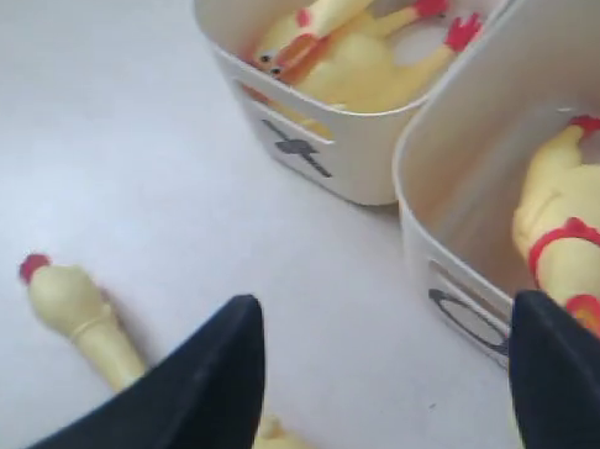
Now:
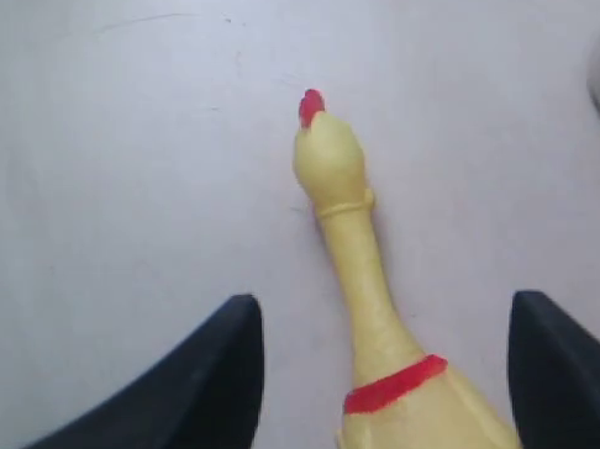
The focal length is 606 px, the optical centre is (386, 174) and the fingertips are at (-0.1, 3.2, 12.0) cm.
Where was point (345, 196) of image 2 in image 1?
[81, 318]
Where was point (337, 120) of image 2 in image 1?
[56, 266]
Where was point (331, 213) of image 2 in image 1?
[77, 335]
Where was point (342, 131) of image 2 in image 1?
[59, 272]
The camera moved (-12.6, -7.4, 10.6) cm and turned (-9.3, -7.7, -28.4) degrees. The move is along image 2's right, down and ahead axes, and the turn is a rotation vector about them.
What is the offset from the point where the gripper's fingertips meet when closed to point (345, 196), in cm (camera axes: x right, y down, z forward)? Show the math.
In image 1: (81, 318)
Lens distortion: small
Corrected for the turn = (81, 318) rotated by (9.3, 7.7, 28.4) degrees = (170, 84)
Parallax in x = 170 - 345 = -175 px
Pixels from centre = 170 - 386 = -216 px
Depth = (focal length * move right - pixels from centre * move ahead) / parallax = (606 * (-12.6) - (-216) * 10.6) / (-175) = (-7635.6 - (-2289.6)) / (-175) = -5346 / (-175) = 30.5 cm
Right of the camera = (x - centre x) * depth / focal length = (345 - 386) * 30.5 / 606 = -2.1 cm
Down from the camera = (y - centre y) * depth / focal length = (196 - 174) * 30.5 / 606 = 1.1 cm
Offset = (right, down, depth) - fingertips = (-2.1, 1.1, 30.5) - (-0.1, 3.2, 12.0) = (-2.0, -2.1, 18.5) cm
Between the fingers? no
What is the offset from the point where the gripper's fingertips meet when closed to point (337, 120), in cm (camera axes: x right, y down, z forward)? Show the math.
In image 1: (56, 266)
Lens distortion: small
Corrected for the turn = (56, 266) rotated by (9.3, 7.7, 28.4) degrees = (169, 29)
Parallax in x = 169 - 337 = -168 px
Pixels from centre = 169 - 386 = -217 px
Depth = (focal length * move right - pixels from centre * move ahead) / parallax = (606 * (-12.6) - (-217) * 10.6) / (-168) = (-7635.6 - (-2300.2)) / (-168) = -5335.4 / (-168) = 31.8 cm
Right of the camera = (x - centre x) * depth / focal length = (337 - 386) * 31.8 / 606 = -2.6 cm
Down from the camera = (y - centre y) * depth / focal length = (120 - 174) * 31.8 / 606 = -2.8 cm
Offset = (right, down, depth) - fingertips = (-2.6, -2.8, 31.8) - (-0.1, 3.2, 12.0) = (-2.5, -6.0, 19.8) cm
Between the fingers? no
